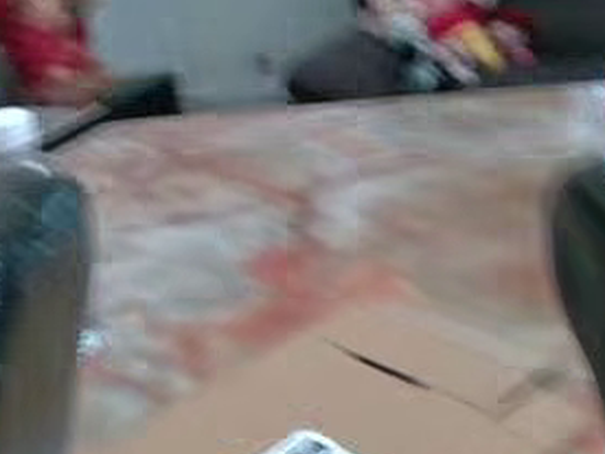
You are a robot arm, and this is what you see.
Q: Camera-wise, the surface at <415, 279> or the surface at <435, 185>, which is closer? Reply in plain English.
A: The surface at <415, 279> is closest.
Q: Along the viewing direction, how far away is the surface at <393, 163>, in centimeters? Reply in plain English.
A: Approximately 73.6 cm.
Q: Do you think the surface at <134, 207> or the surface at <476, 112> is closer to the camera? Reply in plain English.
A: The surface at <134, 207>, I think.
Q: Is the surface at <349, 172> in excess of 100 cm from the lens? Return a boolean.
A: False
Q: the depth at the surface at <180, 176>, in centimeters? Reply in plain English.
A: It's roughly 79.0 cm from the lens.
